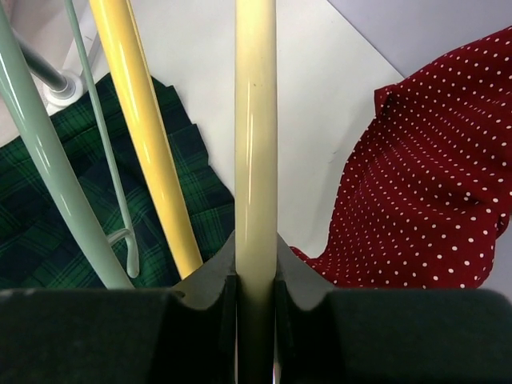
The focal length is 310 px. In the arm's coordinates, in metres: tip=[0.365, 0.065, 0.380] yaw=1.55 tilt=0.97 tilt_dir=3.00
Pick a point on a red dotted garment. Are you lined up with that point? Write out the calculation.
Red dotted garment: at (424, 204)
Spot straight below the gripper: (217, 228)
Error right in the image ≈ 0.172 m
Error up in the image ≈ 0.023 m
Image right, in the arm's axes = (cos(yaw), sin(yaw)) = (cos(1.55), sin(1.55)) = (0.021, 1.000)
Image up, in the arm's axes = (-sin(yaw), cos(yaw)) = (-1.000, 0.021)
Move = error right × image right + error up × image up = 0.172 × (0.021, 1.000) + 0.023 × (-1.000, 0.021) = (-0.019, 0.172) m
Goal = tip + move = (0.365, 0.065) + (-0.019, 0.172) = (0.346, 0.237) m
Distance to move = √((-0.019)² + 0.172²) = 0.173 m
Lined up (within 0.02 m)? 0.173 ≥ 0.02, so no
